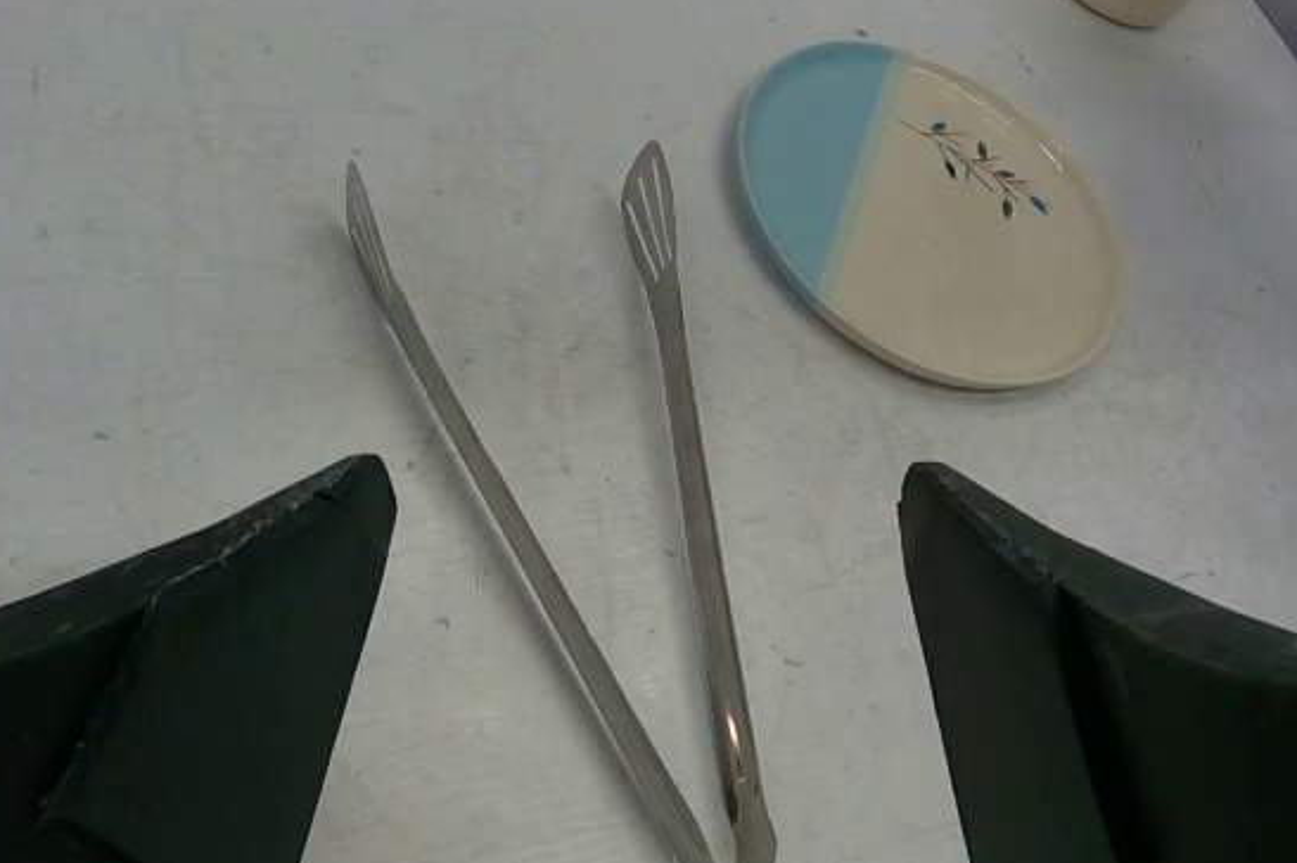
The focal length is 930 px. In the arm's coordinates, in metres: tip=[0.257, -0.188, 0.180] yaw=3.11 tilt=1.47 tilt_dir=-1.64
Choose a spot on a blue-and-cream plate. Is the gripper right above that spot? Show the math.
Blue-and-cream plate: pixel (925, 219)
Spot straight below the gripper: (474, 717)
Error right in the image ≈ 0.184 m
Error up in the image ≈ 0.244 m
Image right, in the arm's axes = (cos(yaw), sin(yaw)) = (cos(3.11), sin(3.11)) = (-1.000, 0.032)
Image up, in the arm's axes = (-sin(yaw), cos(yaw)) = (-0.032, -1.000)
Move = error right * image right + error up * image up = 0.184 * (-1.000, 0.032) + 0.244 * (-0.032, -1.000) = (-0.192, -0.238) m
Goal = tip + move = (0.257, -0.188) + (-0.192, -0.238) = (0.065, -0.426) m
Distance to move = sqrt((-0.192)^2 + (-0.238)^2) = 0.306 m
Lined up (within 0.02 m)? 0.306 >= 0.02, so no
